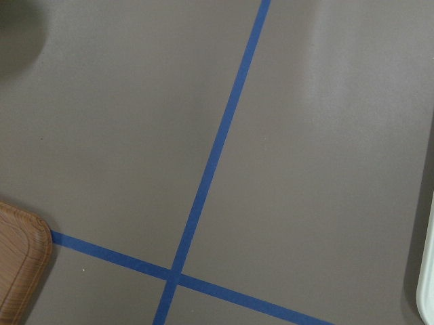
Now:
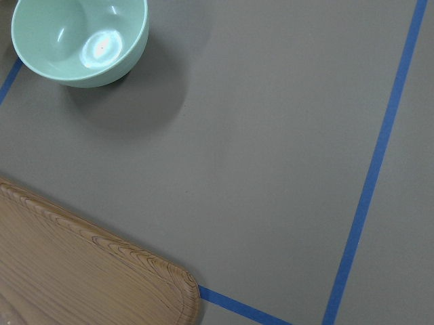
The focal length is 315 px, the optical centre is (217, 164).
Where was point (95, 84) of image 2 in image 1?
out of view
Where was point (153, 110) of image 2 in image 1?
[9, 54]
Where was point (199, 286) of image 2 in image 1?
[51, 231]
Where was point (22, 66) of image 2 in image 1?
out of view
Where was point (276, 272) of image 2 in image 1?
[132, 212]
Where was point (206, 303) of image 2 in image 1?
[59, 247]
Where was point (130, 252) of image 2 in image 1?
out of view
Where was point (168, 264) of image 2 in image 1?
[16, 209]
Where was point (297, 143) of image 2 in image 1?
[158, 86]
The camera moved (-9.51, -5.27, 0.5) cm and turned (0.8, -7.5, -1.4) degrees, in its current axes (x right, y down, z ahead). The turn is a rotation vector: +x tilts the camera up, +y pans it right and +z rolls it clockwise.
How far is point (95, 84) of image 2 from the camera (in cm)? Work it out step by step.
Same point in image 1: out of view, so can't triangulate
Depth by eye ≈ 30.8 cm
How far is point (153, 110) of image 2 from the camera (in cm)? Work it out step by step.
Same point in image 1: (9, 54)
Lens distortion: small
With the camera's turn undone = (9, 54) rotated by (-0.8, 7.5, 1.4) degrees = (67, 62)
Disparity in x = 67 - 153 = -86 px
Pixels from centre = 67 - 217 = -150 px
Depth = (focal length * move right - pixels from centre * move ahead) / disparity = (315 * (-9.51) - (-150) * 0.5) / (-86) = (-2995.65 - (-75)) / (-86) = -2920.65 / (-86) = 34.0 cm
